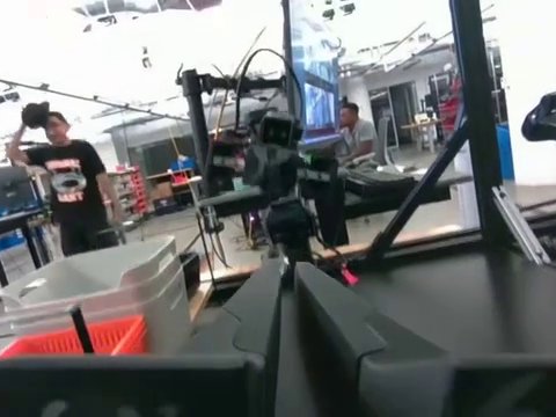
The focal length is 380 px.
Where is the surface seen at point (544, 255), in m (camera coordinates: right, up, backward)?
(0.408, -0.072, -0.597)

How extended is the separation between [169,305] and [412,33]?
4.446 metres

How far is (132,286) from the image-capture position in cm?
40.1

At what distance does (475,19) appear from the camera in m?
0.632

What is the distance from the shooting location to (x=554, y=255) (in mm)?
694

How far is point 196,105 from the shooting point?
109.3 centimetres

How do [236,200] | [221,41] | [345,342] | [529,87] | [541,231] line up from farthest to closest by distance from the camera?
[221,41]
[529,87]
[236,200]
[541,231]
[345,342]

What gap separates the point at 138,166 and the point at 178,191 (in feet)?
1.921

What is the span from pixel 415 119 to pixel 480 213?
3909 millimetres

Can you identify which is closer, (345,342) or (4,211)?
(345,342)

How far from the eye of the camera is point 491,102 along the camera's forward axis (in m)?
0.648

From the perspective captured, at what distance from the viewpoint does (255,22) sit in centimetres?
405.4

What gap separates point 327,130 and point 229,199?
390 millimetres

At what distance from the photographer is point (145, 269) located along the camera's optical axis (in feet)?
1.351

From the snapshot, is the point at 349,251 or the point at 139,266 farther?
the point at 349,251

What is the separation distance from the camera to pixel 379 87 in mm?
4249

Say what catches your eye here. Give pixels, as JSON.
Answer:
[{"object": "black shirt", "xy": [65, 175]}]

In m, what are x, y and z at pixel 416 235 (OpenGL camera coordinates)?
(0.279, -0.055, -0.779)
